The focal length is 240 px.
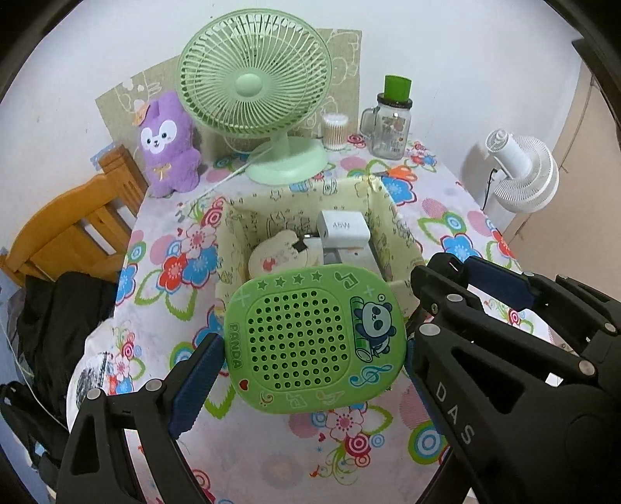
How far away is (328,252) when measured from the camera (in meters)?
0.303

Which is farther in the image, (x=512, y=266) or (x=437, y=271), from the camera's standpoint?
(x=512, y=266)

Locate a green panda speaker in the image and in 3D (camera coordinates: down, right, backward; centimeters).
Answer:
(315, 338), at (3.2, 0.1, -11.0)

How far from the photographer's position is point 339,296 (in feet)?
0.385

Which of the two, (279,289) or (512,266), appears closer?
(279,289)

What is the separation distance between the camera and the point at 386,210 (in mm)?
261

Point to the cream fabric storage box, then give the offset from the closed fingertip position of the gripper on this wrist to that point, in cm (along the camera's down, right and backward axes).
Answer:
(232,221), offset (-9.4, -9.6, -13.9)

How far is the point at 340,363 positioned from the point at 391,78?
0.473 meters

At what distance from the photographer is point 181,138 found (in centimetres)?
36.4

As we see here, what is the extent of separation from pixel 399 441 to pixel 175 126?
61.5cm

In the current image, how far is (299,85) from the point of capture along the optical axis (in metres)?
0.239

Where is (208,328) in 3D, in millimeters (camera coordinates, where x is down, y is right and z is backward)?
(77, -138, -286)

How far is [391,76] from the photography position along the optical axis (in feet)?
1.063

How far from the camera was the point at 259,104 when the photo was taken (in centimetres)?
25.5

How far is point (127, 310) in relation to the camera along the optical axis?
0.301m

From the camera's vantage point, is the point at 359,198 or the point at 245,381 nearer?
the point at 245,381

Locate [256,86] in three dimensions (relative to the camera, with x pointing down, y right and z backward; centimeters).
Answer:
(-23.2, -7.0, -22.6)

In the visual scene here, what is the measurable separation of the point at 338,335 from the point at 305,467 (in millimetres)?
205

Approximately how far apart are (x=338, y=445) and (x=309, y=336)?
0.190 meters
